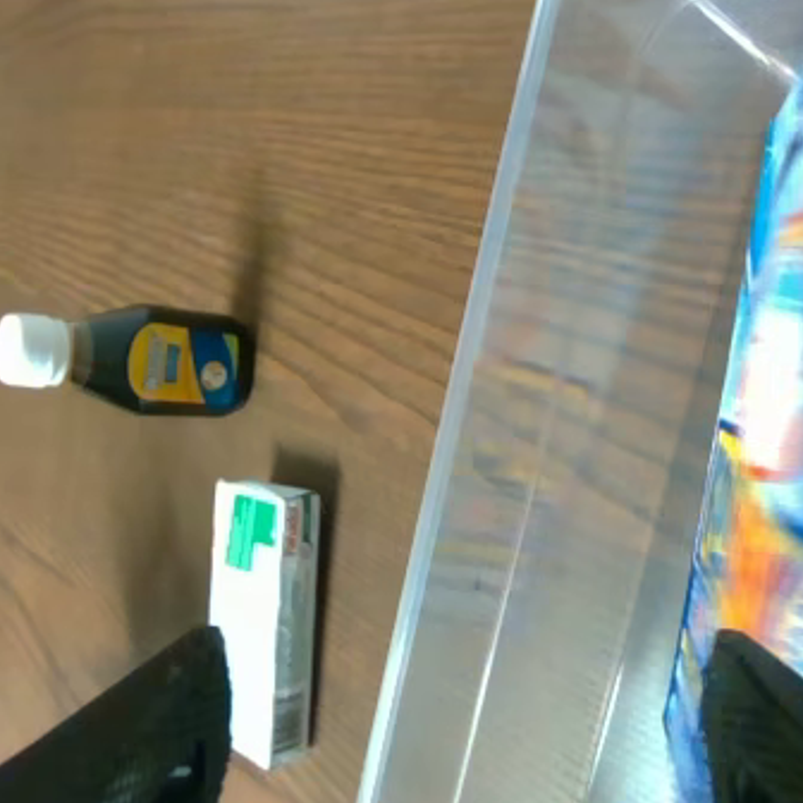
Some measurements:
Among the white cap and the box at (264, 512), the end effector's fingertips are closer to the box.
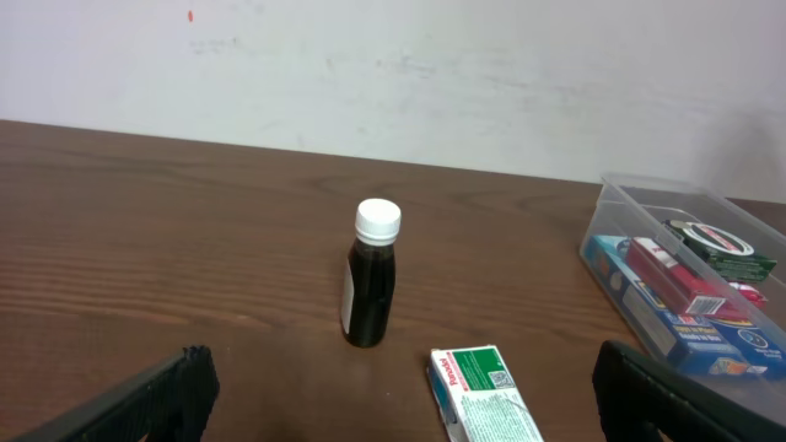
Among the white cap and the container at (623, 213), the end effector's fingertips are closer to the white cap.
